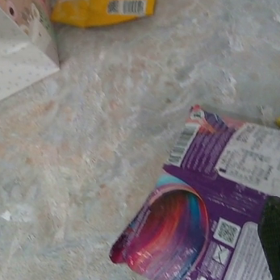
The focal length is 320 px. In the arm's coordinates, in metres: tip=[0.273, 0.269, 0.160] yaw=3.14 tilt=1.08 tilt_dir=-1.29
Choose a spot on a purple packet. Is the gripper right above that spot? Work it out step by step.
Purple packet: pixel (241, 197)
Where the gripper would land: (197, 253)
Error right in the image: about 0.030 m
Error up in the image: about 0.029 m
Image right, in the arm's axes = (cos(yaw), sin(yaw)) = (cos(3.14), sin(3.14)) = (-1.000, 0.002)
Image up, in the arm's axes = (-sin(yaw), cos(yaw)) = (-0.002, -1.000)
Move = error right * image right + error up * image up = 0.030 * (-1.000, 0.002) + 0.029 * (-0.002, -1.000) = (-0.030, -0.029) m
Goal = tip + move = (0.273, 0.269) + (-0.030, -0.029) = (0.243, 0.240) m
Length of the move = sqrt((-0.030)^2 + (-0.029)^2) = 0.042 m
Lined up (within 0.02 m)? 0.042 >= 0.02, so no
